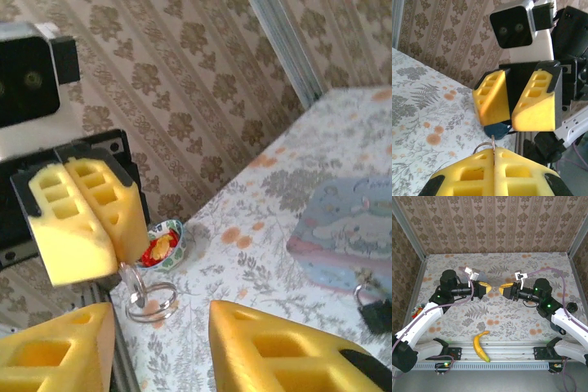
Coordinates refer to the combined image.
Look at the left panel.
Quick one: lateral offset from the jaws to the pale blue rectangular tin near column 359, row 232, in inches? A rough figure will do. 9 inches to the right.
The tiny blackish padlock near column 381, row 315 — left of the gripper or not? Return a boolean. False
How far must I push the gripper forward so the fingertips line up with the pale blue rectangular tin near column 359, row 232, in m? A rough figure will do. About 0.23 meters, forward only.
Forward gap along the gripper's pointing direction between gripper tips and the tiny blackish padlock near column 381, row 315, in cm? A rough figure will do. It's 17 centimeters.
